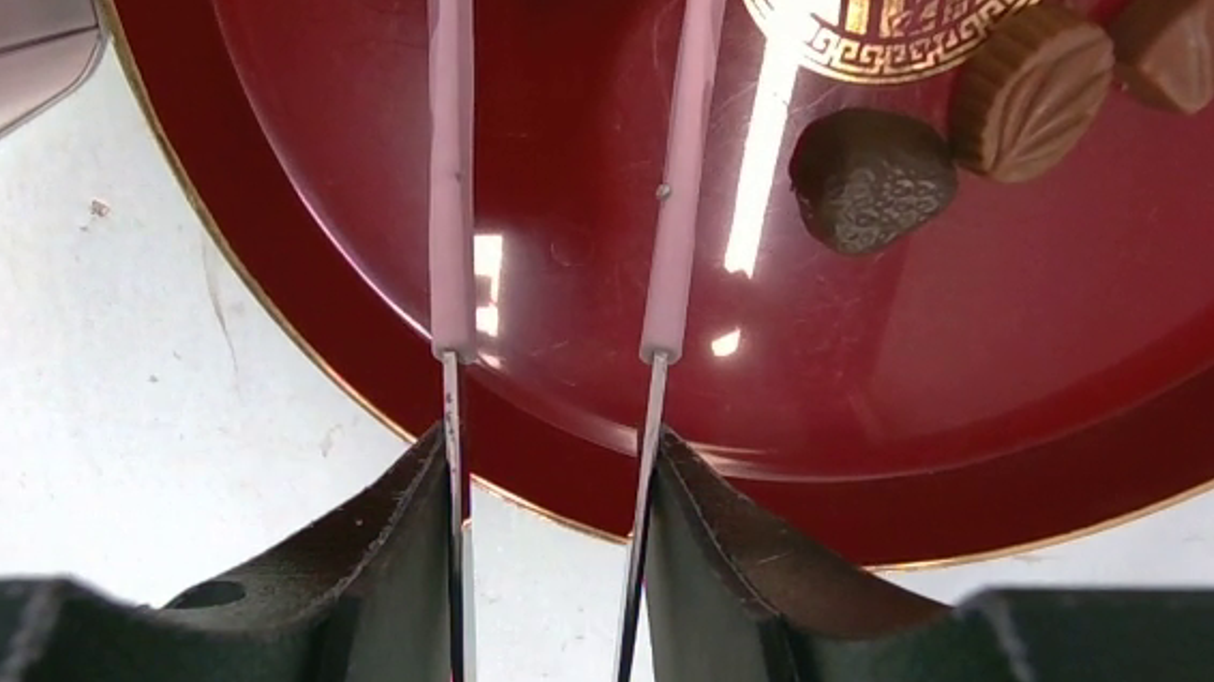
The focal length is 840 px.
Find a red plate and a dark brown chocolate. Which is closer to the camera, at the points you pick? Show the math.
Red plate: at (1009, 380), depth ≈ 21.0 cm
Dark brown chocolate: at (876, 176), depth ≈ 16.8 cm
Depths: 16.8 < 21.0
Closer to the camera: dark brown chocolate
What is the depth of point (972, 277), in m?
0.197
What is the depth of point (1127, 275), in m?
0.196
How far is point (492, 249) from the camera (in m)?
0.195
